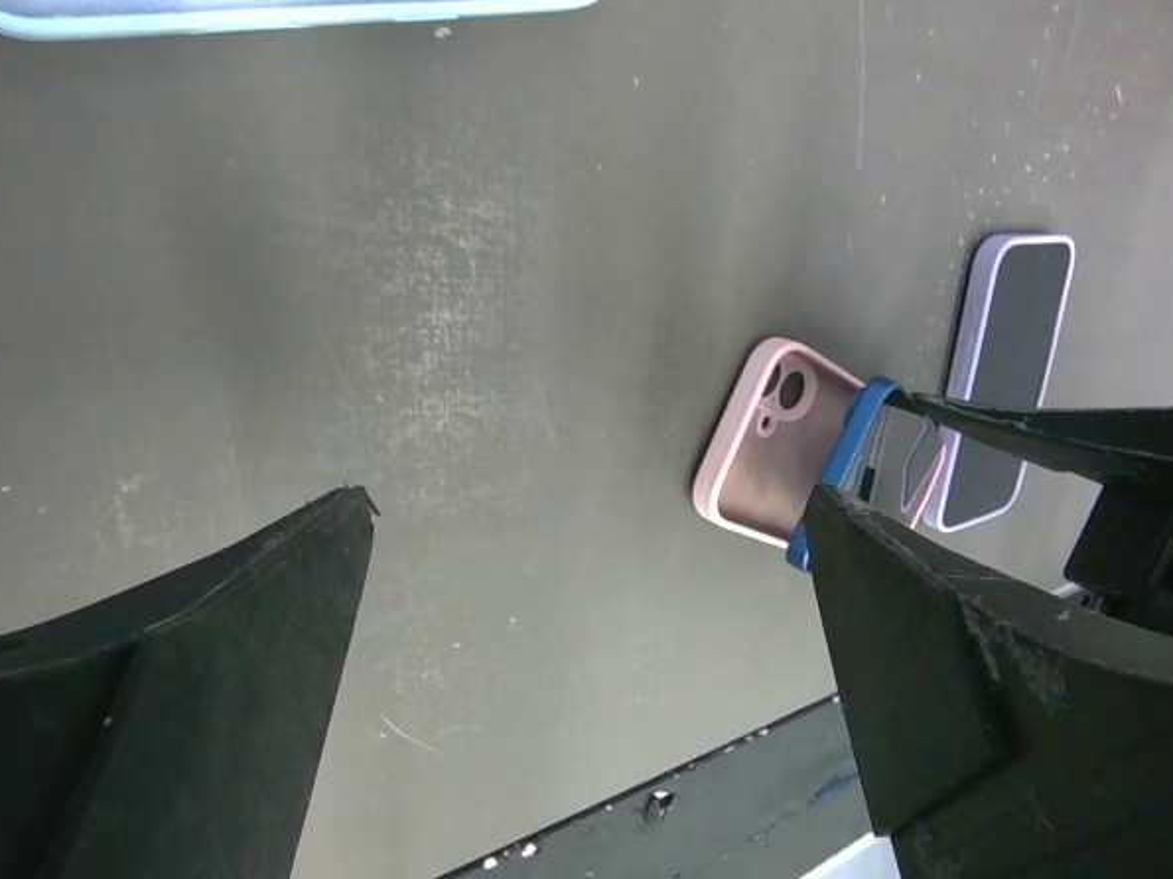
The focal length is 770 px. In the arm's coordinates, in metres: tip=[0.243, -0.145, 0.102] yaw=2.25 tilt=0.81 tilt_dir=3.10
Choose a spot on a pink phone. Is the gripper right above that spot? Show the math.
Pink phone: pixel (781, 424)
Spot straight below the gripper: (409, 399)
Gap right in the image ~ 0.158 m
Gap up in the image ~ -0.037 m
Image right, in the arm's axes = (cos(yaw), sin(yaw)) = (cos(2.25), sin(2.25)) = (-0.628, 0.778)
Image up, in the arm's axes = (-sin(yaw), cos(yaw)) = (-0.778, -0.628)
Move = gap right * image right + gap up * image up = 0.158 * (-0.628, 0.778) + (-0.037) * (-0.778, -0.628) = (-0.070, 0.146) m
New position = tip + move = (0.243, -0.145) + (-0.070, 0.146) = (0.173, 0.001) m
Distance to move = sqrt((-0.070)**2 + 0.146**2) = 0.162 m
Lined up (within 0.02 m)? 0.162 >= 0.02, so no
